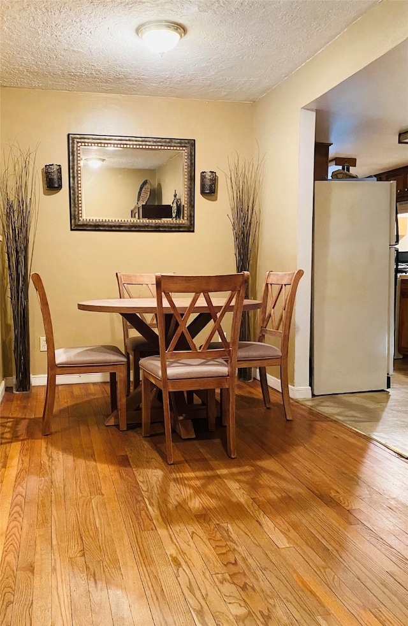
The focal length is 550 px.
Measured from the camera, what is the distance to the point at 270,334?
12.1ft

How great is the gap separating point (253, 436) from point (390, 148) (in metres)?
3.91

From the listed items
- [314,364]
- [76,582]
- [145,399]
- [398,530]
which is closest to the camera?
[76,582]

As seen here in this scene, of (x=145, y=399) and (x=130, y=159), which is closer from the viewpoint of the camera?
(x=145, y=399)

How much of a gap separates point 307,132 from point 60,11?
183 centimetres

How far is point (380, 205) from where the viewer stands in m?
4.12

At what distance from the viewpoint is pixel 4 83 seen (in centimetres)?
424

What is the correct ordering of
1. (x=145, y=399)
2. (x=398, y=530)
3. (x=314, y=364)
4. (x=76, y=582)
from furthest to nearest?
(x=314, y=364)
(x=145, y=399)
(x=398, y=530)
(x=76, y=582)

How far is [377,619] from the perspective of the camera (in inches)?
59.3

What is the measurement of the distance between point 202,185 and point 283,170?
2.59 ft

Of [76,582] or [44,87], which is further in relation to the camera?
[44,87]

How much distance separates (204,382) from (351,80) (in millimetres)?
2033

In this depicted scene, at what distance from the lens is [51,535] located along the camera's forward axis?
200cm

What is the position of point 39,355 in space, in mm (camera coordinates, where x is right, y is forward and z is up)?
(-1363, 4566, -352)

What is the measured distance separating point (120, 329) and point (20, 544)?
2.87 meters

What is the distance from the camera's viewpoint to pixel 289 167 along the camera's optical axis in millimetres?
4156

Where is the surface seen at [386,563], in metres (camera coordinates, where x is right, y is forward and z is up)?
(0.60, 1.80, -0.82)

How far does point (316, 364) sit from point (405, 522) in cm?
205

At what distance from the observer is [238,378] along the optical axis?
476cm

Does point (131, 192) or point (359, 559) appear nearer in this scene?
point (359, 559)

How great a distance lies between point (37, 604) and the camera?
5.17 feet

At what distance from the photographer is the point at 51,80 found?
13.7 ft

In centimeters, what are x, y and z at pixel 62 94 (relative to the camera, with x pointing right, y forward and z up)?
(-114, 443, 176)
